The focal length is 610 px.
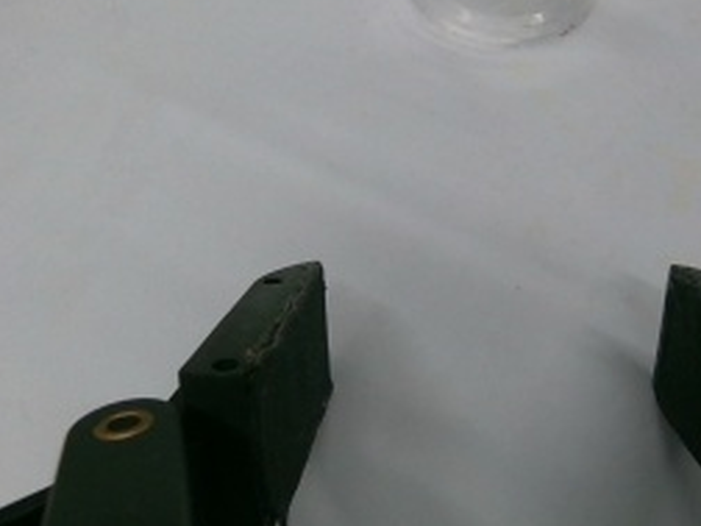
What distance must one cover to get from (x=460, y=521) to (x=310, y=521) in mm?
24

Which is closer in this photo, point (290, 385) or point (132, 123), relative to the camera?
point (290, 385)

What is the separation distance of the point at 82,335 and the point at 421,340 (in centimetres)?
6.3

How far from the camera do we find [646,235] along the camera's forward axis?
116 mm

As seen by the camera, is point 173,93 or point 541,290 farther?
point 173,93

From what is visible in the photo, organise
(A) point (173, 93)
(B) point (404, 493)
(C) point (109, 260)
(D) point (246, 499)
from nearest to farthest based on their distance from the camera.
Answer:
(D) point (246, 499), (B) point (404, 493), (C) point (109, 260), (A) point (173, 93)

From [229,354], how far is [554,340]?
0.06 meters

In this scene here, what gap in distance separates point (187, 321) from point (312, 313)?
40 mm

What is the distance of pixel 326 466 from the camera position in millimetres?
101

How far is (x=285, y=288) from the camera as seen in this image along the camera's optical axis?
8.7 cm

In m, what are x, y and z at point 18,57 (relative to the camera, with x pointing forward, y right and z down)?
(0.164, -0.080, -0.050)

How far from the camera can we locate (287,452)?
0.07 meters

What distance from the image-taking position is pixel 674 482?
0.299 feet

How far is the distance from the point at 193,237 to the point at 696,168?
0.11 metres

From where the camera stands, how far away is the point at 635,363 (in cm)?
10.2

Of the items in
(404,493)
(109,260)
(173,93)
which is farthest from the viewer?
(173,93)

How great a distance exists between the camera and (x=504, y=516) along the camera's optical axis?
92 mm

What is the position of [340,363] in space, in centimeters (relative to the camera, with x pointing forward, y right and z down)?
(11.0, -0.1, 1.8)

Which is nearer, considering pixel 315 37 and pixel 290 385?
pixel 290 385

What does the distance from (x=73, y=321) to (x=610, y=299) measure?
10.2cm

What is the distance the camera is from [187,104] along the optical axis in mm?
150

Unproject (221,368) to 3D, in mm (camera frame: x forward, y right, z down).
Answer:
(68, -14, 12)

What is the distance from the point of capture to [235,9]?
0.17m
